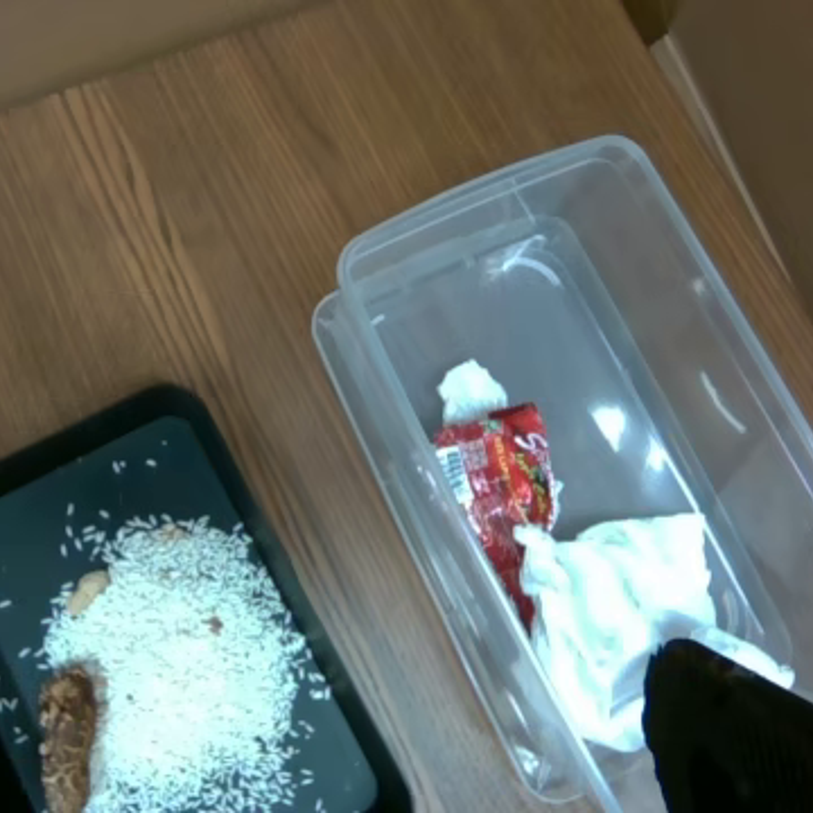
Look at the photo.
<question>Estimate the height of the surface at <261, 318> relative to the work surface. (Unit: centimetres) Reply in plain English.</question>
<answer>The surface at <261, 318> is 0.0 centimeters above the work surface.</answer>
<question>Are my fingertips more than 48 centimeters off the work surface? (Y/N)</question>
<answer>N</answer>
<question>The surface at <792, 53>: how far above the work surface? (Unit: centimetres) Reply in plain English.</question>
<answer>Measured up from the work surface, the surface at <792, 53> is at 6.2 centimeters.</answer>
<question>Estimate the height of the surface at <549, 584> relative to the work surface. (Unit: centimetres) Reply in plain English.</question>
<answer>Relative to the work surface, the height of the surface at <549, 584> is 6.1 centimeters.</answer>
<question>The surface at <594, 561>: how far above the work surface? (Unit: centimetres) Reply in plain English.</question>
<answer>Measured up from the work surface, the surface at <594, 561> is at 3.8 centimeters.</answer>
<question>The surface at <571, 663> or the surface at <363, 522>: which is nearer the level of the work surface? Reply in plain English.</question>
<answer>The one that's lower is the surface at <363, 522>.</answer>
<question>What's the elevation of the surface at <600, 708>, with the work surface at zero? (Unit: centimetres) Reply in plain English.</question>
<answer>The surface at <600, 708> is 4.0 centimeters above the work surface.</answer>
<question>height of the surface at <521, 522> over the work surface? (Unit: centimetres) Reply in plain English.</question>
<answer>Measured up from the work surface, the surface at <521, 522> is at 5.5 centimeters.</answer>
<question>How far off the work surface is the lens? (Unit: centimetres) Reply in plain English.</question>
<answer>The camera is 43.2 centimeters above the work surface.</answer>
